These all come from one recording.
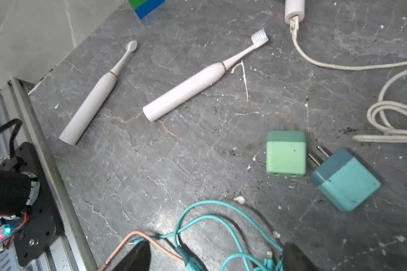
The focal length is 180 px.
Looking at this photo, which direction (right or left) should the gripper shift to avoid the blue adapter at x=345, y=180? left
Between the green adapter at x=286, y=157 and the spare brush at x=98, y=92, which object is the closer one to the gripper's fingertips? green adapter
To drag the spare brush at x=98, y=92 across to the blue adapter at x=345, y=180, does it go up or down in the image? down
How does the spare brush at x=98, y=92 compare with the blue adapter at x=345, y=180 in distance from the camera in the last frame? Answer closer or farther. farther
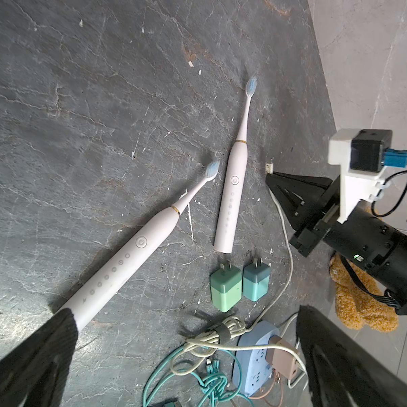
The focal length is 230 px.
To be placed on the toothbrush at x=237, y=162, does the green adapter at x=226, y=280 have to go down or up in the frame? up
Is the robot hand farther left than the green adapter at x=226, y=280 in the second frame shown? yes
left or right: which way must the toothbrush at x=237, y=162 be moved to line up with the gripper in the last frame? left
